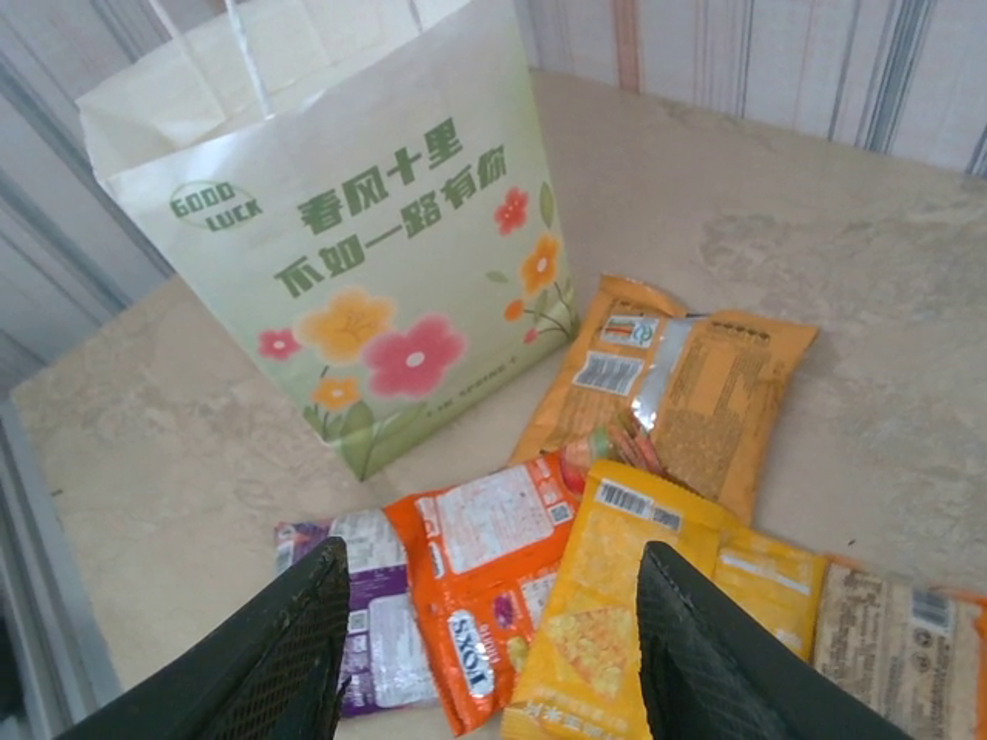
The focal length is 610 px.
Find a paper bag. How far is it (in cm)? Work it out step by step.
Location: (364, 230)
Endpoints: (204, 301), (528, 80)
Apparent size = sqrt((528 - 204)^2 + (301 - 80)^2) = 392 px
Real size ≈ 19.7 cm
Distance from the camera = focal length * real size / apparent size = 610 * 19.7 / 392 = 30.7 cm
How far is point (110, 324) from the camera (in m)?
0.66
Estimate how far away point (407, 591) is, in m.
0.35
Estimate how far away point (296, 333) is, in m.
0.33
